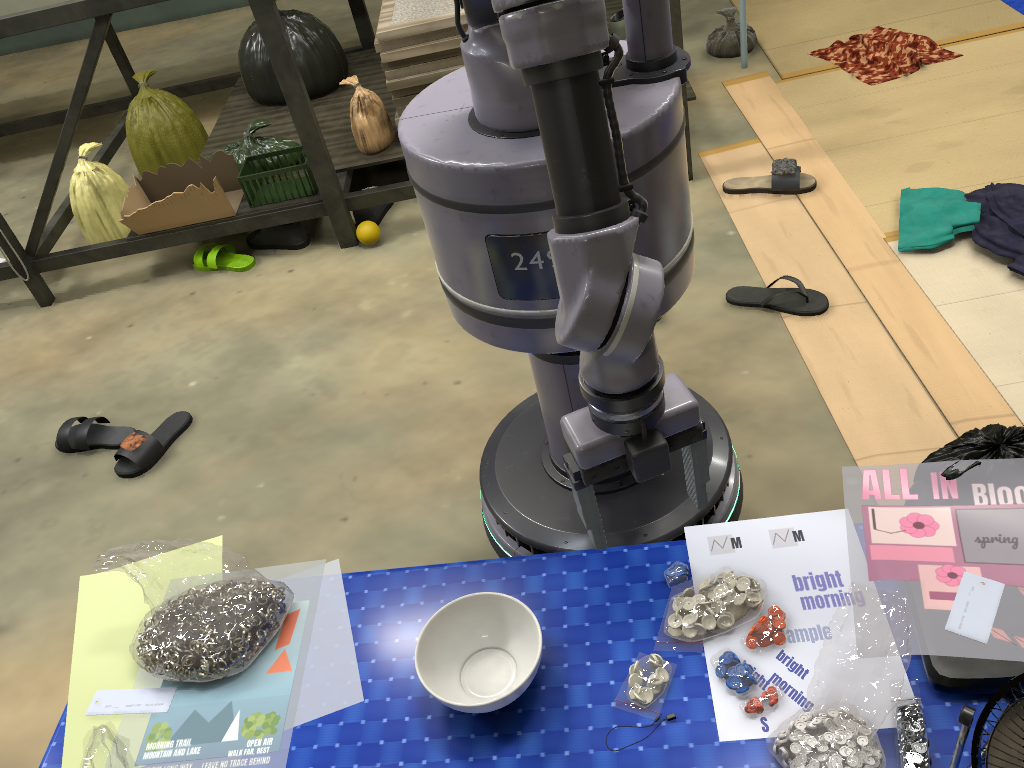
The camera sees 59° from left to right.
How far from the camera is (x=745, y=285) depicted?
214.5 cm

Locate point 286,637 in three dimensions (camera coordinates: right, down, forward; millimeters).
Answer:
(-296, 332, 1177)

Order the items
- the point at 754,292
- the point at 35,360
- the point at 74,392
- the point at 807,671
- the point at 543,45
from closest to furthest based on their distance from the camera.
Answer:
the point at 543,45 < the point at 807,671 < the point at 754,292 < the point at 74,392 < the point at 35,360

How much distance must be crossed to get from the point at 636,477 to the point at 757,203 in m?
1.828

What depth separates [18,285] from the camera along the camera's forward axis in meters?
2.895

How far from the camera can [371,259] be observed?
2.581m

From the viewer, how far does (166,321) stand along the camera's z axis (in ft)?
8.349

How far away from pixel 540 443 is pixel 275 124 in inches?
81.11

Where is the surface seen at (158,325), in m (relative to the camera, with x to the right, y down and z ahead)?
(-0.999, -0.165, 2.537)

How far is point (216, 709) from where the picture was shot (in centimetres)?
111.4

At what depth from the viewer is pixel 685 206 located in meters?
1.093

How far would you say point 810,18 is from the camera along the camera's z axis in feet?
10.658

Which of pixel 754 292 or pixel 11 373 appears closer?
pixel 754 292

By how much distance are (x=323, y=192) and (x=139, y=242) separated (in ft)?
1.930

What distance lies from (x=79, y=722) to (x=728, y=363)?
1385 millimetres

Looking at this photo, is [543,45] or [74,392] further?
[74,392]

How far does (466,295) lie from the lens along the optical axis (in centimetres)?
111.2

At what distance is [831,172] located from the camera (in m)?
2.441

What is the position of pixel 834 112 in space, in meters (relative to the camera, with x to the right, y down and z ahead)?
(0.967, -0.814, 2.690)

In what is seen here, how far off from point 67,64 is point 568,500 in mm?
4505

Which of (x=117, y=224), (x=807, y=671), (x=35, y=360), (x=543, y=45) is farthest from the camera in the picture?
(x=117, y=224)

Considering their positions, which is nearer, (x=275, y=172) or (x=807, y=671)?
(x=807, y=671)

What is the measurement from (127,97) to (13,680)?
2.682 meters
